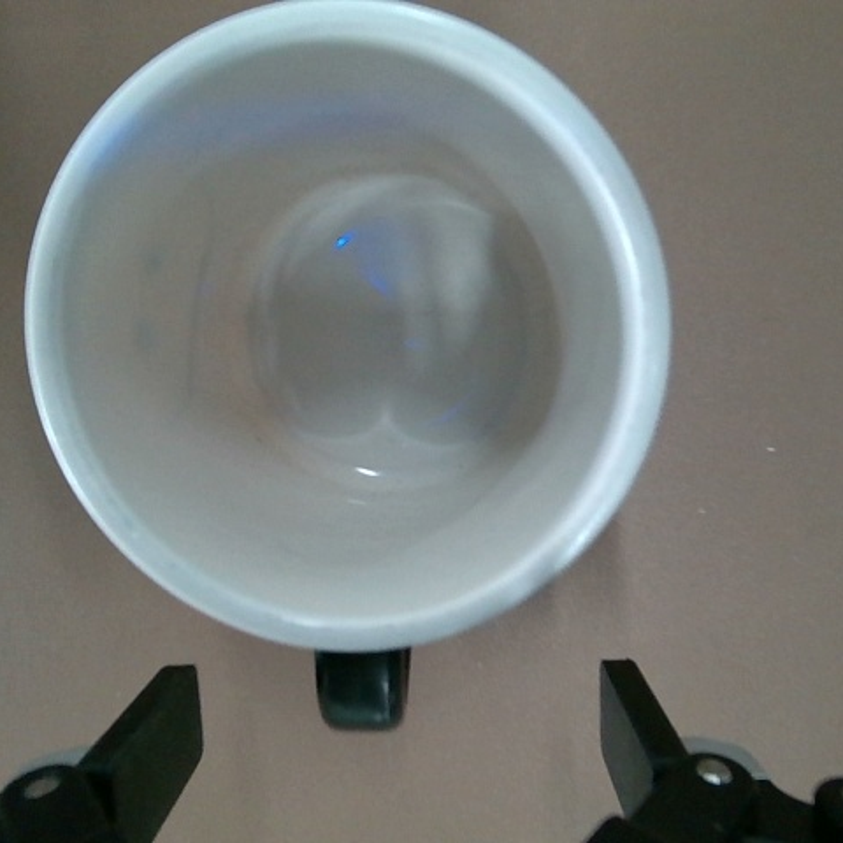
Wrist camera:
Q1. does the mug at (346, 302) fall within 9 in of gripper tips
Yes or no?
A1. yes

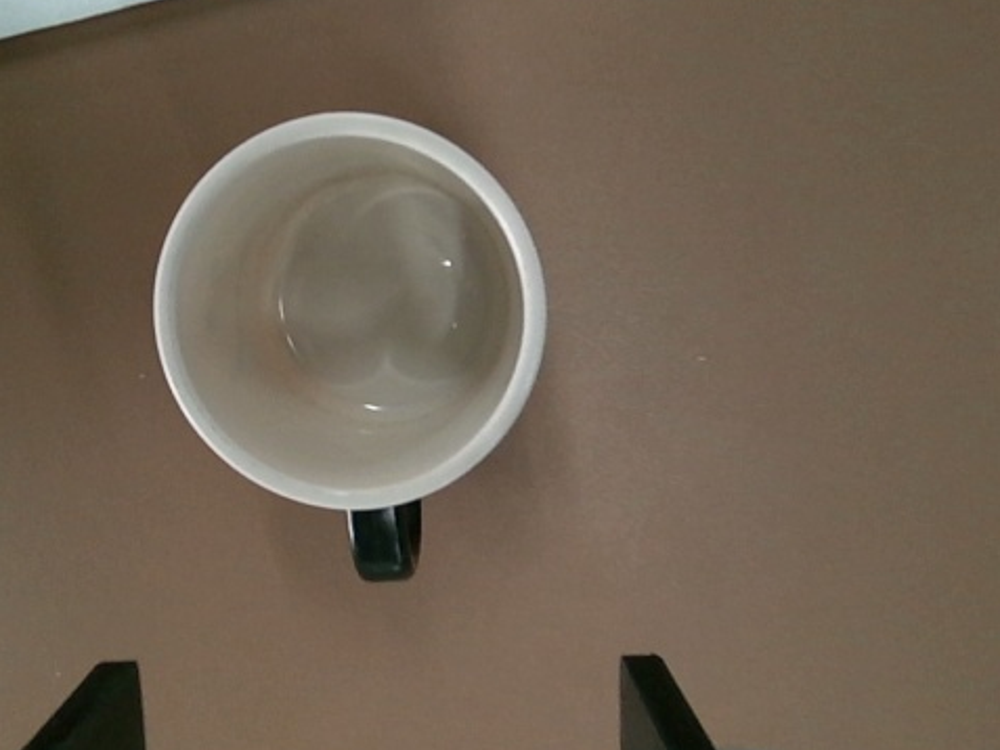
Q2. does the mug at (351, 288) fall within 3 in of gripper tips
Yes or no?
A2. no

